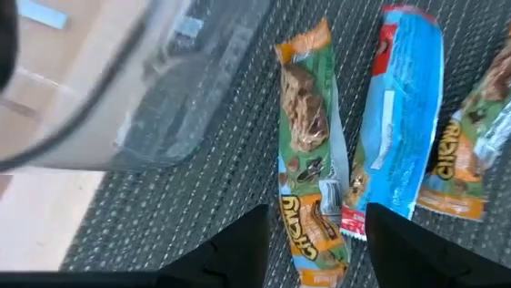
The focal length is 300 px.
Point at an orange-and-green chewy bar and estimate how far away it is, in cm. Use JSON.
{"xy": [309, 205], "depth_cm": 14.5}
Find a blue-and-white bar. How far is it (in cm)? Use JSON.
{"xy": [400, 119], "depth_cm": 15.3}
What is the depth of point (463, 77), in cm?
18.0
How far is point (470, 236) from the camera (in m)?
0.17
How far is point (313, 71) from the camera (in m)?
0.15
